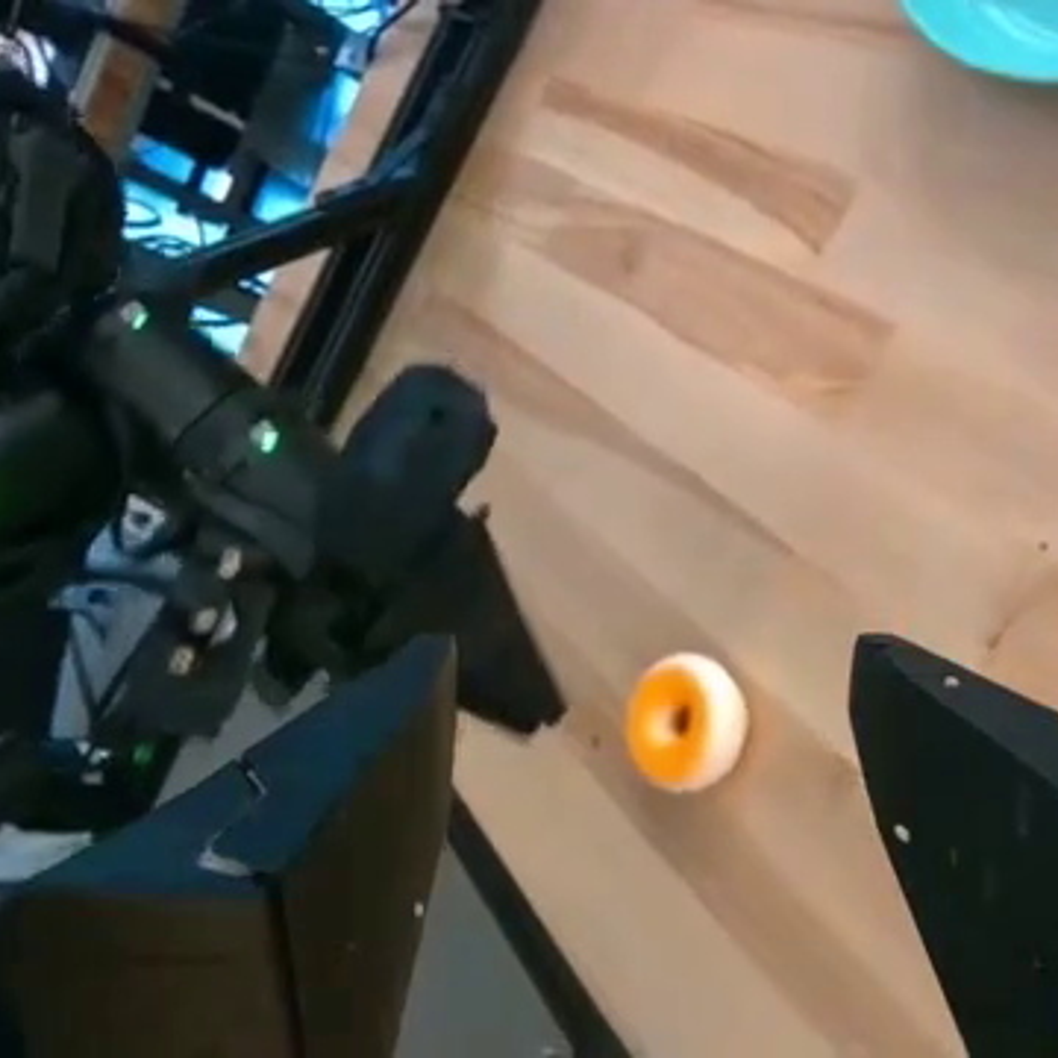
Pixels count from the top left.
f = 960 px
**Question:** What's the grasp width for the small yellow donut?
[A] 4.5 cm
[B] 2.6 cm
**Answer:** A

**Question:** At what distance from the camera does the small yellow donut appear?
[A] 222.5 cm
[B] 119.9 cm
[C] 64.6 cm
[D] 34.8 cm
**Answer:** D

